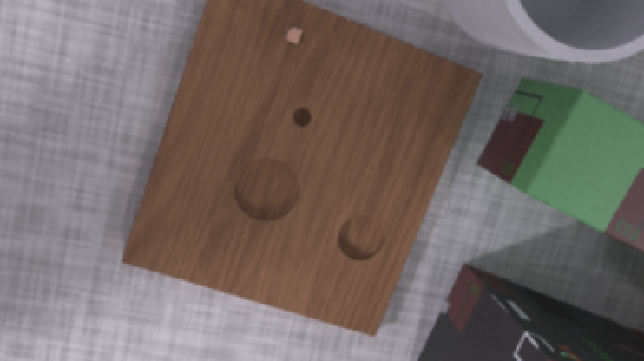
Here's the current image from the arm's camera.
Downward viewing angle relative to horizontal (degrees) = 76
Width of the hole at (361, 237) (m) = 0.022
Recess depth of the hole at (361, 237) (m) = 0.004
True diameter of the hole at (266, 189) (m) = 0.029
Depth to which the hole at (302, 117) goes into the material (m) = 0.005
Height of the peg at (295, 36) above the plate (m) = 0.024
